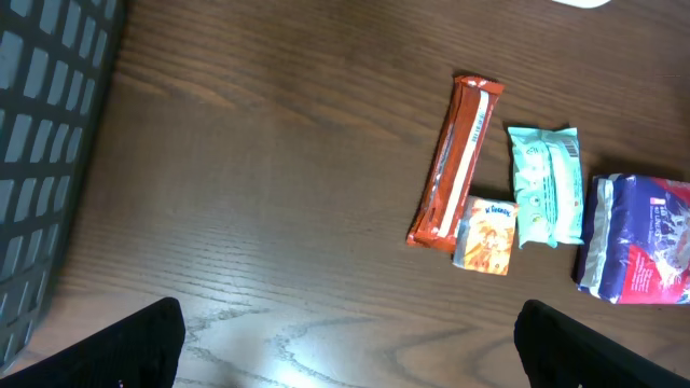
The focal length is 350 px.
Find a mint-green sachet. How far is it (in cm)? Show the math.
Position in the image: (547, 171)
Opposite edges: (542, 131), (553, 246)
Size in the image = √((553 - 542)² + (246 - 131)²) = 116 px
Real size ≈ 11.8 cm
Distance = focal length × real size / size in the image = 350 × 11.8 / 116 = 35.6 cm
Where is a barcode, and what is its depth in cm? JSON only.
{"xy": [568, 143], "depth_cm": 33.9}
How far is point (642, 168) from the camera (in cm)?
41.2
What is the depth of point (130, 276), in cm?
31.1
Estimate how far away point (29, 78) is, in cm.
19.4
